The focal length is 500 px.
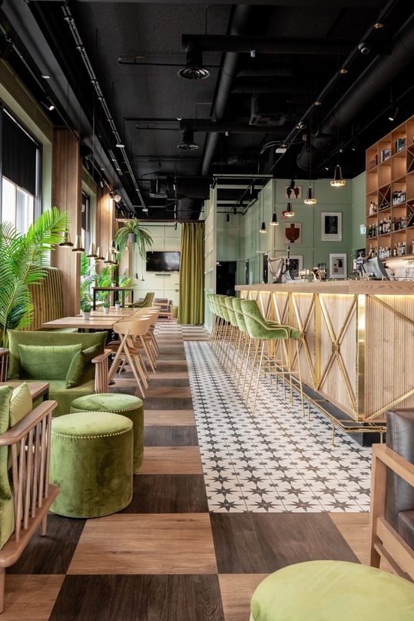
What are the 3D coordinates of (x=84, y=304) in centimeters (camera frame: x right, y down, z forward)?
(-257, -13, 1052)

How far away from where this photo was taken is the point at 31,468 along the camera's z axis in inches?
85.3

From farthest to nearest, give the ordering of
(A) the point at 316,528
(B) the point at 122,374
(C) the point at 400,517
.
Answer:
(B) the point at 122,374, (A) the point at 316,528, (C) the point at 400,517

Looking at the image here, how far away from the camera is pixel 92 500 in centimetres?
273

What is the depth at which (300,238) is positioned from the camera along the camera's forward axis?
11.3m

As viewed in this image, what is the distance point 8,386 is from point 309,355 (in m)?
3.84

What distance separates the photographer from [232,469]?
3525 mm

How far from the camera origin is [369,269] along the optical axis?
438 centimetres

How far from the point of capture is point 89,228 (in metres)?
12.6

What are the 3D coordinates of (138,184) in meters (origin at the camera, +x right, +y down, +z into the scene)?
(-2.11, -3.90, 15.36)

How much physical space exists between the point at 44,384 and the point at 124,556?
111 cm

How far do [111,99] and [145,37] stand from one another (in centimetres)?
242

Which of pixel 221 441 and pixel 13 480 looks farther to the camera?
pixel 221 441

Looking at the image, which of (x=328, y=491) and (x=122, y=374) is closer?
(x=328, y=491)

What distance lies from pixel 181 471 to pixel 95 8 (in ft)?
16.4

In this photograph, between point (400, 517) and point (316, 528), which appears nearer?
point (400, 517)

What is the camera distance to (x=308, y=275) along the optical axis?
6.64 meters

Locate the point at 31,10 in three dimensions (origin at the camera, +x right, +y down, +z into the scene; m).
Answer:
(-1.67, -2.85, 4.58)

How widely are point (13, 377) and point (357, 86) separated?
5.20 m

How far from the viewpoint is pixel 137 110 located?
898cm

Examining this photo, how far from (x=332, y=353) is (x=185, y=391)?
2.06 meters

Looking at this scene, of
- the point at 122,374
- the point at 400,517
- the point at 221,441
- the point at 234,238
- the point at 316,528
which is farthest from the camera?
the point at 234,238

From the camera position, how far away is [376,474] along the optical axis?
205cm
